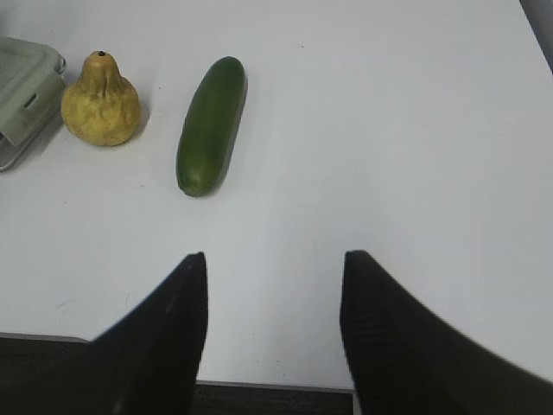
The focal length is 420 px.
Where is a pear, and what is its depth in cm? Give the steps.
Pixel: (100, 89)
Edges: (81, 139), (123, 76)
Apparent size = sqrt((123 - 81)^2 + (139 - 76)^2) = 76 px
Actual size ≈ 7.4 cm
Distance from the camera = focal length * actual size / apparent size = 420 * 7.4 / 76 = 40.9 cm
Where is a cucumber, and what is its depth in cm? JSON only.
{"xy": [209, 125], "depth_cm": 40.6}
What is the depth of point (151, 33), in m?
0.543
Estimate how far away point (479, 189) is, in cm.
41.6
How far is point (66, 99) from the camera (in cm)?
40.9
